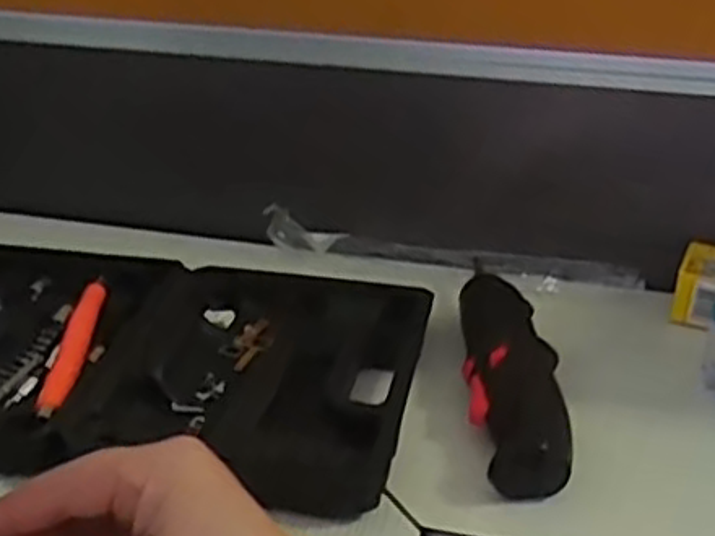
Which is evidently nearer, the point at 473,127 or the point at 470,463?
the point at 470,463

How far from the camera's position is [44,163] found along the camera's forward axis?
0.801 m

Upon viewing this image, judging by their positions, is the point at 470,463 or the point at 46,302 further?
the point at 46,302

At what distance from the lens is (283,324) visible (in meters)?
0.619

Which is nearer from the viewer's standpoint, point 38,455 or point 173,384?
point 38,455

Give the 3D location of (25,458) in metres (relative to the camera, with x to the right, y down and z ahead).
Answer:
(-0.167, 0.096, 0.464)

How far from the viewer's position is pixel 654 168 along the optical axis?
0.676 m

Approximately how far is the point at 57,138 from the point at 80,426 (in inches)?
15.00

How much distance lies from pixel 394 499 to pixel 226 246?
33.1cm

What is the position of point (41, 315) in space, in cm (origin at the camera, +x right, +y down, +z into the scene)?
(-20.5, 3.2, 60.5)

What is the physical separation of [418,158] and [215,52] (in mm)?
170

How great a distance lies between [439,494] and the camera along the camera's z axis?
46.8cm

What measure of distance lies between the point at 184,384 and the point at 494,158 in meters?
0.301

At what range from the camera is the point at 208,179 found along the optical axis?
0.786 m

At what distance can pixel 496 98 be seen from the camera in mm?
656

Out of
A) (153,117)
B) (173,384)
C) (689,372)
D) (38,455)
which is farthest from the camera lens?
(153,117)

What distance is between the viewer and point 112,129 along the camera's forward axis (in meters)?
0.768

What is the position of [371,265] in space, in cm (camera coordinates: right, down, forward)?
(1.1, -0.1, 71.2)

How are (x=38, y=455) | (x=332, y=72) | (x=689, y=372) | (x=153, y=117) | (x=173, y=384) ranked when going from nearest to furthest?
(x=38, y=455) < (x=173, y=384) < (x=689, y=372) < (x=332, y=72) < (x=153, y=117)

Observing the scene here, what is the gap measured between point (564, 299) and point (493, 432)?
20.2cm

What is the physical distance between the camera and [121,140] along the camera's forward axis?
774 mm

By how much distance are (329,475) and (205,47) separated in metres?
0.364

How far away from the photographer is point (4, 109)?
2.554 feet
